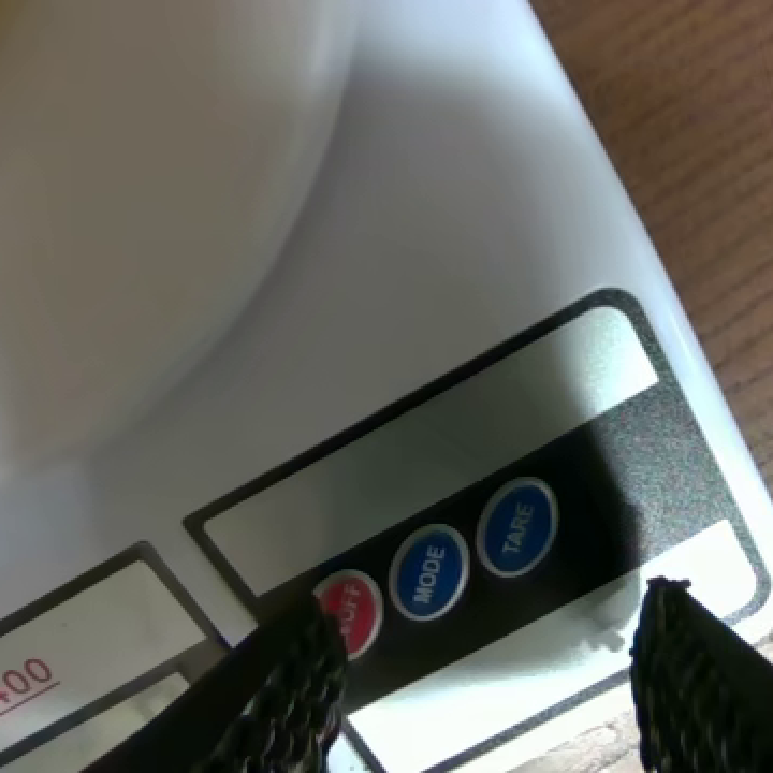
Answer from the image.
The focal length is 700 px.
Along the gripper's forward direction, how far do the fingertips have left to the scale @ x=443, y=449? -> The scale @ x=443, y=449: 0.011 m.
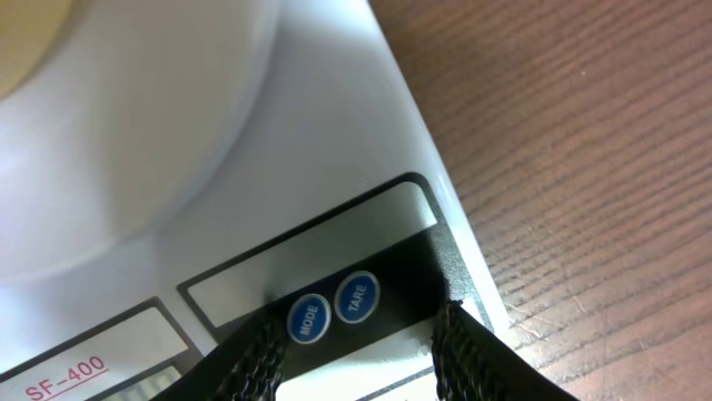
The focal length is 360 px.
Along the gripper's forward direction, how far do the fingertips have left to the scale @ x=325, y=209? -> The scale @ x=325, y=209: 0.008 m.
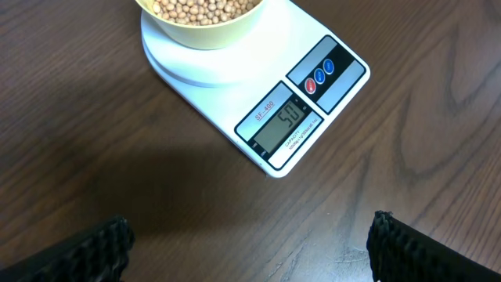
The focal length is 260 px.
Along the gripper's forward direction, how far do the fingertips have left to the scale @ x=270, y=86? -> The scale @ x=270, y=86: 0.165 m.
